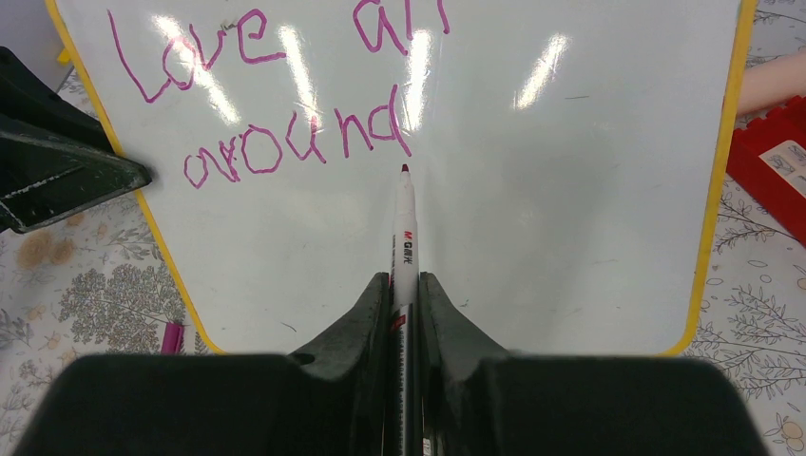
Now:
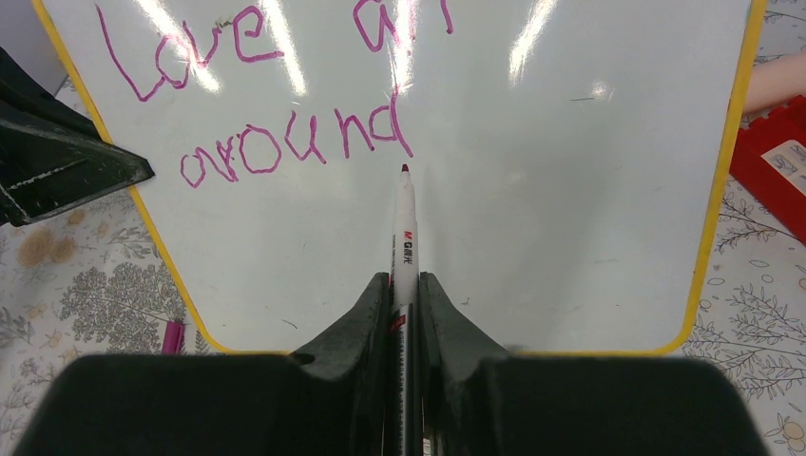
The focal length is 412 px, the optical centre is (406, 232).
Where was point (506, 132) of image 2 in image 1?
[504, 131]
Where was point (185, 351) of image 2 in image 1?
[185, 351]
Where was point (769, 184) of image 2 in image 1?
[766, 185]
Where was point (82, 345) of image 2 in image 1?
[81, 346]
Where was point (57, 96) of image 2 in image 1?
[62, 97]
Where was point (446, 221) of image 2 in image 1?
[445, 221]
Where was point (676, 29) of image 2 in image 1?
[671, 30]
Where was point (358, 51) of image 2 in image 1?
[358, 52]
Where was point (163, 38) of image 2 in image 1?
[171, 41]
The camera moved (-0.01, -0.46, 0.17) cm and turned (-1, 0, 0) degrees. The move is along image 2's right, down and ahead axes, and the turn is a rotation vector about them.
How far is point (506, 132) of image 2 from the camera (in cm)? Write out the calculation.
Match in image 1: (504, 131)
Lens distortion: small
Corrected for the turn = (504, 131) rotated by (1, 0, 0) degrees = (504, 123)
Disparity in y = 123 - 132 = -9 px, too small to triangulate
Depth: about 21.3 cm
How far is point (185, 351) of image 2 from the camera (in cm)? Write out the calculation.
Match in image 1: (185, 351)
Lens distortion: small
Corrected for the turn = (185, 351) rotated by (1, 0, 0) degrees = (186, 343)
Disparity in y = 343 - 351 = -8 px, too small to triangulate
Depth: about 36.7 cm
